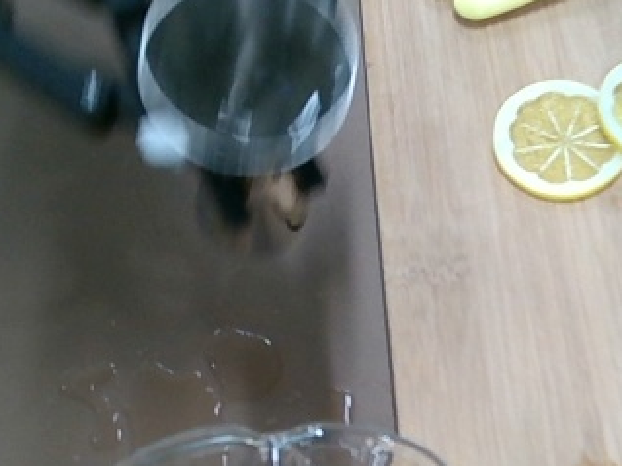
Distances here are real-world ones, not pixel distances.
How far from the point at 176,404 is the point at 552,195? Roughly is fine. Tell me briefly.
Around 18 cm.
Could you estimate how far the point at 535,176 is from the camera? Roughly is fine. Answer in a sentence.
The camera is 31 cm from the point at 535,176.
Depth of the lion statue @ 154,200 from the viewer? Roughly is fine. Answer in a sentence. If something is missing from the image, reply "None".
None
